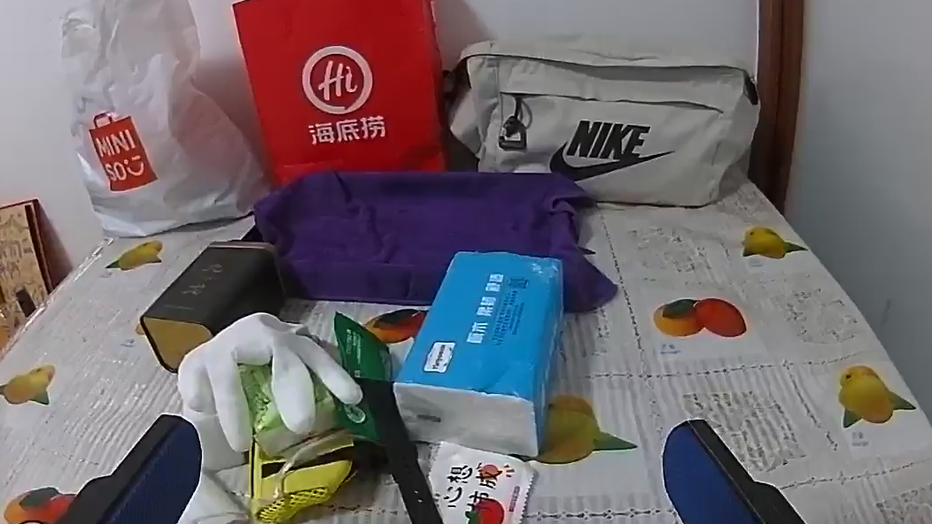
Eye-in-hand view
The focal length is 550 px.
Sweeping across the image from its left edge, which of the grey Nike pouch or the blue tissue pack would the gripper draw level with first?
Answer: The blue tissue pack.
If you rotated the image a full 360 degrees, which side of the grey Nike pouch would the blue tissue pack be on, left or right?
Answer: Left.
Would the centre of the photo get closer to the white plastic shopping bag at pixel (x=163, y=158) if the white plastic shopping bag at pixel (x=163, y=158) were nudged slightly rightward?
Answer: Yes.
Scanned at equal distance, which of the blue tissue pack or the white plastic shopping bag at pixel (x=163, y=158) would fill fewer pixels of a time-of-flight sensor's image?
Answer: The blue tissue pack.
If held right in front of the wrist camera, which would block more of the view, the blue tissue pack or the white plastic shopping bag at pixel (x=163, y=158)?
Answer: The white plastic shopping bag.
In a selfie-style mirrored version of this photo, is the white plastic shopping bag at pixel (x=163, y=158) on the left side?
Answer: No.
